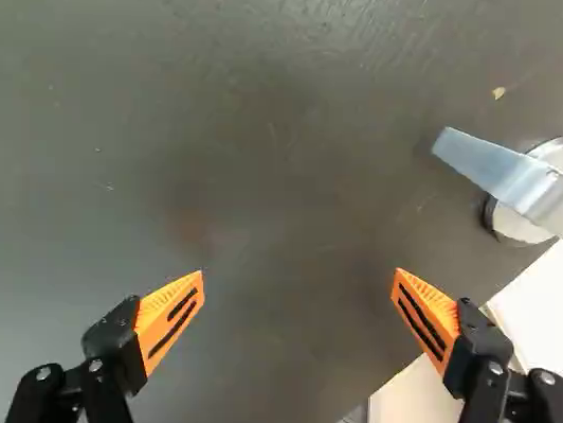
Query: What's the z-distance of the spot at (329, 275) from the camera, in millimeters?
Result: 205 millimeters
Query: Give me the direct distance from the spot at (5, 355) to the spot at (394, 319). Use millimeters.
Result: 363 millimeters
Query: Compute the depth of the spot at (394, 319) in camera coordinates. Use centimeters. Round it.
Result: 24 centimeters
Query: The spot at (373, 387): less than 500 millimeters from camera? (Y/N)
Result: Y
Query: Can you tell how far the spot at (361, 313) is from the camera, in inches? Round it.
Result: 9 inches
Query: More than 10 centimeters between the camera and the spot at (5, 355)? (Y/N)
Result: Y
